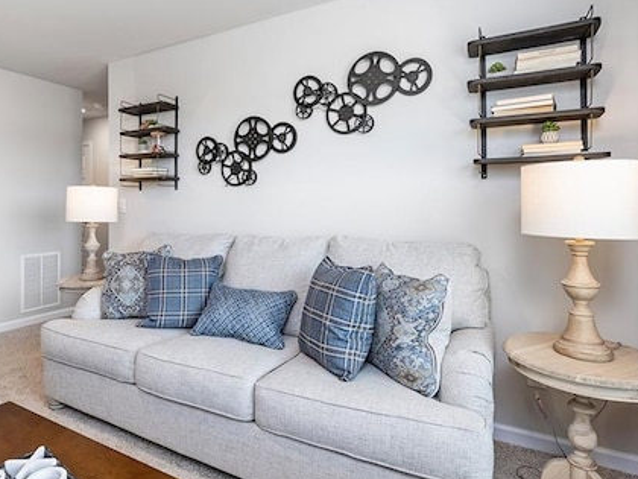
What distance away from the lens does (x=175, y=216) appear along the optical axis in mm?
3210

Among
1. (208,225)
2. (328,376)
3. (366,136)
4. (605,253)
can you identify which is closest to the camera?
(328,376)

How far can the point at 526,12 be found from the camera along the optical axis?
2.23 metres

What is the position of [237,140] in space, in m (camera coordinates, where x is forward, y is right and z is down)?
(2.93, -0.57, -0.67)

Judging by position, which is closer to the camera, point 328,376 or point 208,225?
point 328,376

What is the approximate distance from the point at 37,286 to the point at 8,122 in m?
1.56

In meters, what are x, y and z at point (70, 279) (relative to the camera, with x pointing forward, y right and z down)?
(3.04, -1.87, 0.30)

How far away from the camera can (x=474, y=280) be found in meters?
2.04

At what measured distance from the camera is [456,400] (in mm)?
1537

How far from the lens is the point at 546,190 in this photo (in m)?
1.66

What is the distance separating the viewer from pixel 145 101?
3.34m

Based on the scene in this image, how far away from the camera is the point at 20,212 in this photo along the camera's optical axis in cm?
375

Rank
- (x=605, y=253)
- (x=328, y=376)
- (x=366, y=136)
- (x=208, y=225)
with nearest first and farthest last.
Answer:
(x=328, y=376), (x=605, y=253), (x=366, y=136), (x=208, y=225)

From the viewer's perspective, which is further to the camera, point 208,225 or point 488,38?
point 208,225

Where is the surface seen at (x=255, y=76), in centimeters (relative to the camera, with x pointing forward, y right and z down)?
(288, -43, -108)

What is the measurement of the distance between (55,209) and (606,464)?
458 centimetres

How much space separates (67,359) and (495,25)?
2736 millimetres

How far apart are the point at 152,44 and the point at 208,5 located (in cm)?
81

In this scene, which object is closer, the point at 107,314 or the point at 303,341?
the point at 303,341

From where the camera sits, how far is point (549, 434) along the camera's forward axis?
2.22m

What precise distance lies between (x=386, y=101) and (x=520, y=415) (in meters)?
1.76

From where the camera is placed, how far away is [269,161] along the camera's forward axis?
2.83 meters

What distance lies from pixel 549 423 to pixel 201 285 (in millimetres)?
1833
